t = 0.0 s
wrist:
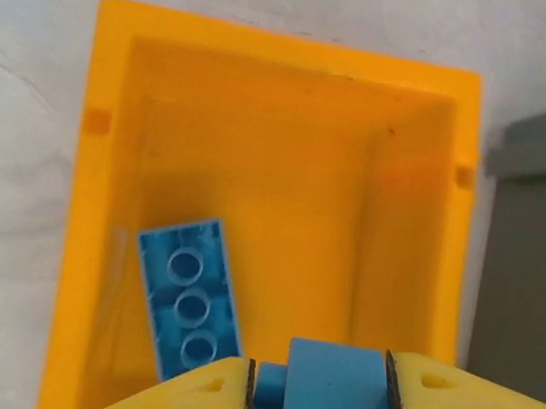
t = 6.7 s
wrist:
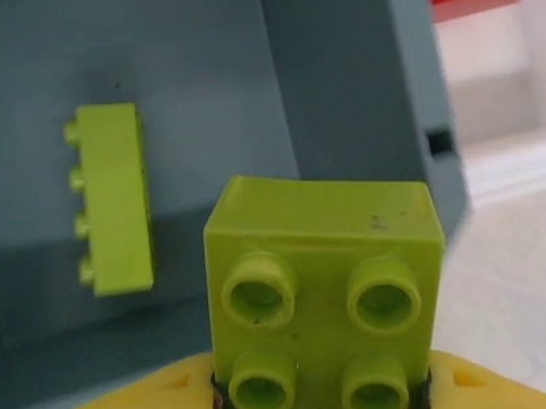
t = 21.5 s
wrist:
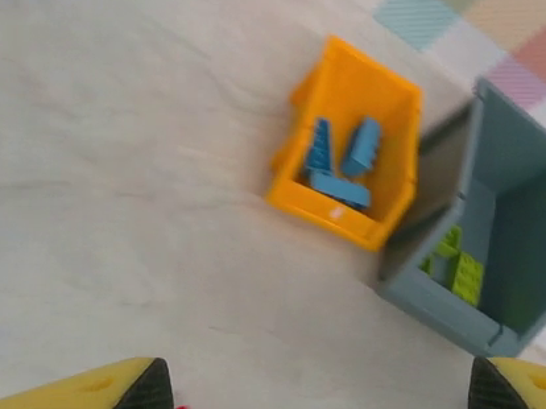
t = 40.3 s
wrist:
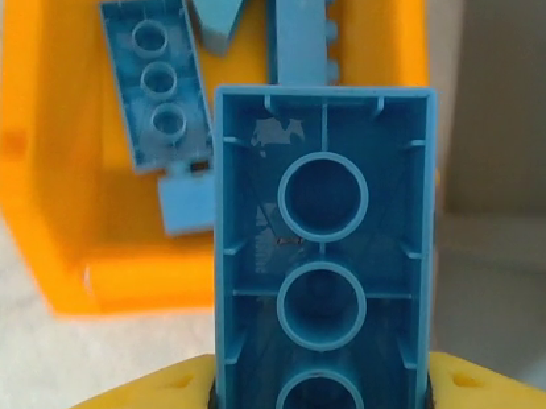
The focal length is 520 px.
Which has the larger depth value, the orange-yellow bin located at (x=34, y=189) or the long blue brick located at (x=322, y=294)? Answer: The orange-yellow bin.
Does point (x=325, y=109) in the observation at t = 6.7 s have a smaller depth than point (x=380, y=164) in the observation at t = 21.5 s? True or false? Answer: True.
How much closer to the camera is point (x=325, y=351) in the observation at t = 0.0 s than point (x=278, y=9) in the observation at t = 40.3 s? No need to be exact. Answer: 93 mm.
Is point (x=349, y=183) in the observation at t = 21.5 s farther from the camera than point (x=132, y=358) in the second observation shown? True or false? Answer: True.
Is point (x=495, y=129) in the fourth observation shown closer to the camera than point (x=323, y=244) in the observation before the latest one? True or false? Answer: True.
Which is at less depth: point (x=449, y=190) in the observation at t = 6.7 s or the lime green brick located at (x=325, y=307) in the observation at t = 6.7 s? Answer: The lime green brick located at (x=325, y=307) in the observation at t = 6.7 s.
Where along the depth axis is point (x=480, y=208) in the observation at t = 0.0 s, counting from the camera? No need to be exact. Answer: 246 mm.
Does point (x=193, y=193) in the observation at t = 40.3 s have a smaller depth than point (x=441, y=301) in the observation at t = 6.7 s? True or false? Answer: True.
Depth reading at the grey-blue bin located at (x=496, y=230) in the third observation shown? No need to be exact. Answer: 613 mm.
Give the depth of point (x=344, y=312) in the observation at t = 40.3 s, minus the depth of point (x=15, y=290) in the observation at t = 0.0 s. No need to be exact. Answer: -127 mm.
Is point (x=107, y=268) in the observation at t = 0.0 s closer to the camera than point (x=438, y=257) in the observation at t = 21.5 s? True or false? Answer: True.
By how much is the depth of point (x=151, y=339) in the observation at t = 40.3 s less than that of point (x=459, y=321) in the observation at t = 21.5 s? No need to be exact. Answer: 250 mm.
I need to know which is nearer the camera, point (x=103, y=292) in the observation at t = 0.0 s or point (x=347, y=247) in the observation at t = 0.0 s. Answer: Point (x=103, y=292) in the observation at t = 0.0 s.
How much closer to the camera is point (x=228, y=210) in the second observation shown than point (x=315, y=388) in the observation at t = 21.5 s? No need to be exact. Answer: 361 mm.
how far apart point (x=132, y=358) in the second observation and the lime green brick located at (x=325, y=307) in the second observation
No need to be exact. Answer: 119 mm.
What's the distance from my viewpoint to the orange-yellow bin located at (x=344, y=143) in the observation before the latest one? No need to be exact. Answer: 559 mm.
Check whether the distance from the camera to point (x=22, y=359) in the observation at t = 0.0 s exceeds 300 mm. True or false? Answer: False.
